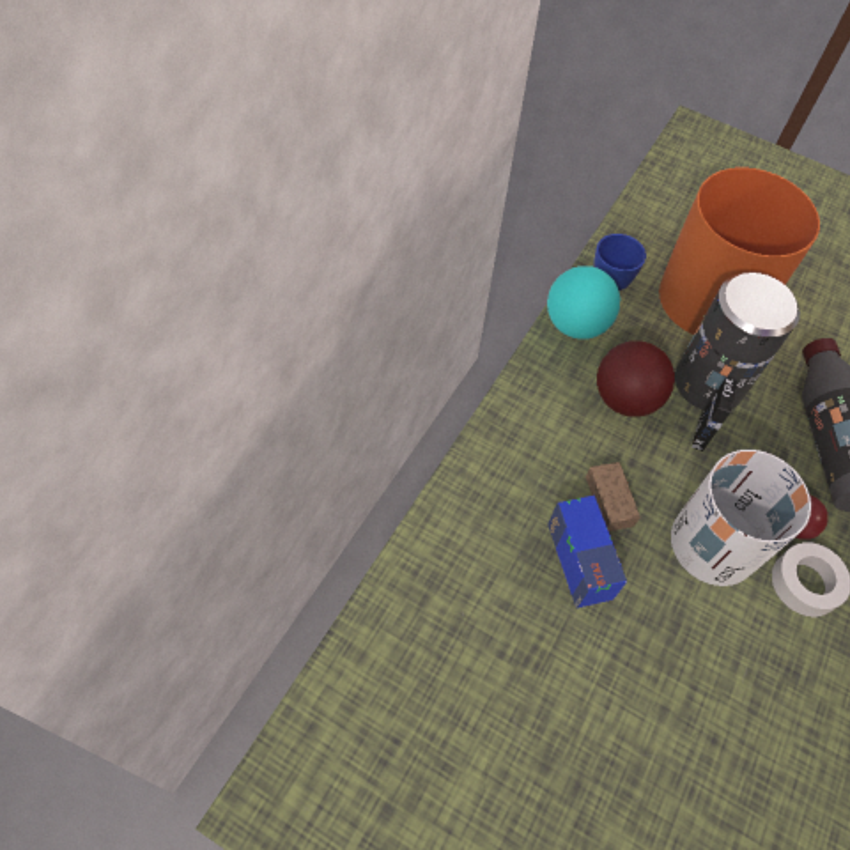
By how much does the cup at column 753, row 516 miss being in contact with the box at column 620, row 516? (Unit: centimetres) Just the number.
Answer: 3
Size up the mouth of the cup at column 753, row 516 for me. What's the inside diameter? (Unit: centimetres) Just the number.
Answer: 7
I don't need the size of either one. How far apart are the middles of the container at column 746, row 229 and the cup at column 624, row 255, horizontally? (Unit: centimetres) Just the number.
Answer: 10
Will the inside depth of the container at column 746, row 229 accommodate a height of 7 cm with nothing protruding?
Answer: Yes.
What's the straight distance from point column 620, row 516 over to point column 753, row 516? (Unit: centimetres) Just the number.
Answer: 11
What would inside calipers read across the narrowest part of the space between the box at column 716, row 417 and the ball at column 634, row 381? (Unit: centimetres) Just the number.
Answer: 3
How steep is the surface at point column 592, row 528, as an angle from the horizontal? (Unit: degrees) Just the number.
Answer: 0
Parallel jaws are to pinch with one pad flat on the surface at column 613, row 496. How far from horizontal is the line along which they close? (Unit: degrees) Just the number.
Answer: 89
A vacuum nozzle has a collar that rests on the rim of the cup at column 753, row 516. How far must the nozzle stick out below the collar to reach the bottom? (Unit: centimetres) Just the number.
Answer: 9
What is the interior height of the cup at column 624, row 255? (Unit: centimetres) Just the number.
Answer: 3
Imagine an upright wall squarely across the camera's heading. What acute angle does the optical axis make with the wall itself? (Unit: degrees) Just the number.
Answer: 31
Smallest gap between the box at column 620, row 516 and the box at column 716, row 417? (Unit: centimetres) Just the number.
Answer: 8
